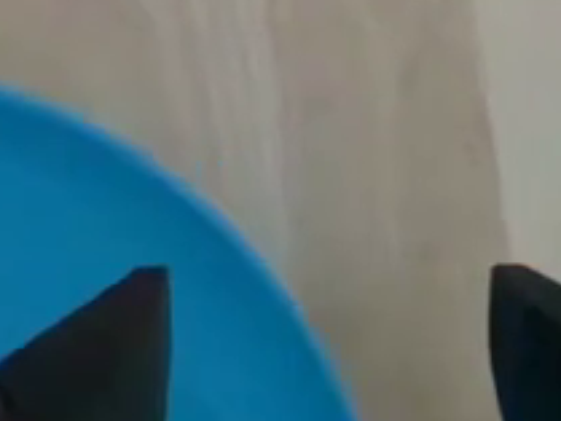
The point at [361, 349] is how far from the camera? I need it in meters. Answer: 0.182
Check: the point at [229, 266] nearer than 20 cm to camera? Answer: Yes
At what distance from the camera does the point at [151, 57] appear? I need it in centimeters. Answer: 18.5
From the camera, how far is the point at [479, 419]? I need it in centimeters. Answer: 18.3
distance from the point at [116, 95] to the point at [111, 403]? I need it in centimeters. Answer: 11.6
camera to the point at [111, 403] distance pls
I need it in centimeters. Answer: 7.7
